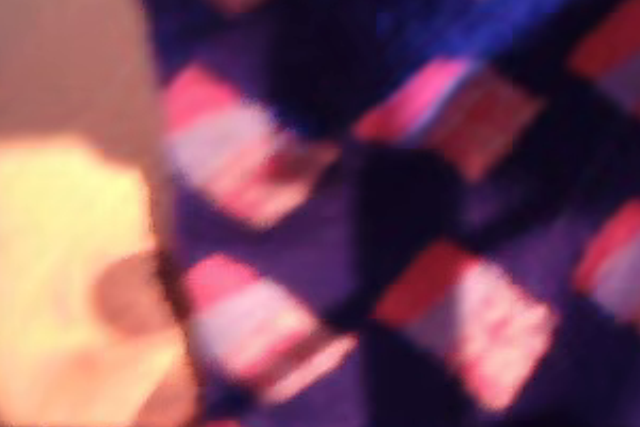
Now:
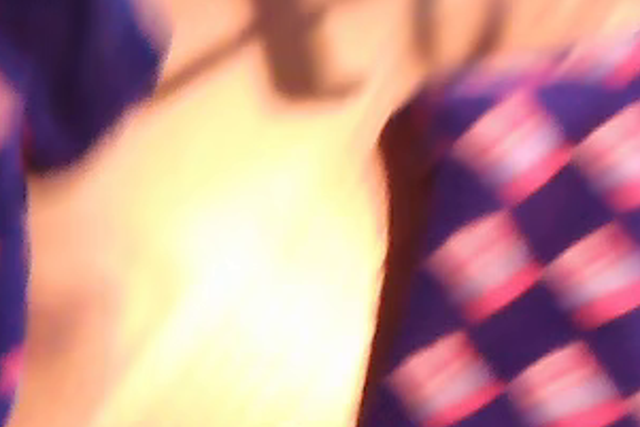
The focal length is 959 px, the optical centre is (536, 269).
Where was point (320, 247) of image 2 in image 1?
out of view
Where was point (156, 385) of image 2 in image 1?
out of view
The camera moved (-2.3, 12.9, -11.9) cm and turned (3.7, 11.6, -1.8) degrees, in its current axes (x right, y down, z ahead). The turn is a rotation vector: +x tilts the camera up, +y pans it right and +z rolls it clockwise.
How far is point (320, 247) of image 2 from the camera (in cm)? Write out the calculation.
In image 1: out of view, so can't triangulate
Depth by eye ~ 23.0 cm
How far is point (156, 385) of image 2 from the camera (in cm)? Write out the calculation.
In image 1: out of view, so can't triangulate
Depth by eye ~ 20.9 cm
